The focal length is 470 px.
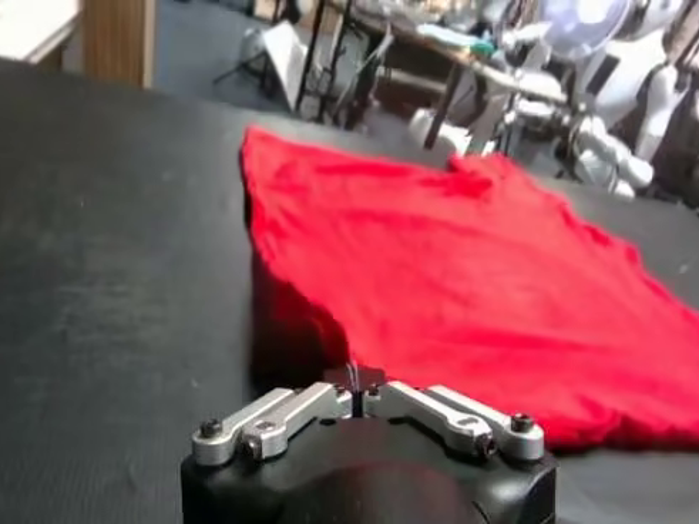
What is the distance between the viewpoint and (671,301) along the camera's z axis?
0.549m

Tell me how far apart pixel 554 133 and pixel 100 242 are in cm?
170.8

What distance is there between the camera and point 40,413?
0.734 feet

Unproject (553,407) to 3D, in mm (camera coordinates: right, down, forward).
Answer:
(136, 97, 315)

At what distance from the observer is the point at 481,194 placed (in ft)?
2.101

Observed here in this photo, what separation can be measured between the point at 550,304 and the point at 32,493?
0.419 metres

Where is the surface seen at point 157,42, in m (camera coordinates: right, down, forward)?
(-1.499, -1.712, 3.580)

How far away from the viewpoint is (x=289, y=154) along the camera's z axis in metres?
0.543

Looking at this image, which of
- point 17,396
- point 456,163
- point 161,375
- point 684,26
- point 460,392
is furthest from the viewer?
point 684,26

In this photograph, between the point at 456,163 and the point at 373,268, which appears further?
the point at 456,163

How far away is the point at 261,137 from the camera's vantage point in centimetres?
54.9

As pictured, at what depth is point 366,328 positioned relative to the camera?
33.8 cm

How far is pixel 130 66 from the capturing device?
981 mm

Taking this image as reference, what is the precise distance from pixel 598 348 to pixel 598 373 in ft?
0.108

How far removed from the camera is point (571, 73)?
208.9 centimetres

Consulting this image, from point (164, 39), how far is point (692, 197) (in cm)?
390.4

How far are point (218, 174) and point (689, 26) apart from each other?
2770mm

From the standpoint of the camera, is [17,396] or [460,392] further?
[460,392]

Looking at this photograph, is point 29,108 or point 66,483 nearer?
point 66,483

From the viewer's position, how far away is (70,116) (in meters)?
0.475

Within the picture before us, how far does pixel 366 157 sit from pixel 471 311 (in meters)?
0.269

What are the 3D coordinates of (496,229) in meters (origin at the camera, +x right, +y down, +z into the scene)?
(0.170, -0.037, 0.549)

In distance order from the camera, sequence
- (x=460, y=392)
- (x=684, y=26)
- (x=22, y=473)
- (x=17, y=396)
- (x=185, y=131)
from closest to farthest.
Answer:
(x=22, y=473), (x=17, y=396), (x=460, y=392), (x=185, y=131), (x=684, y=26)
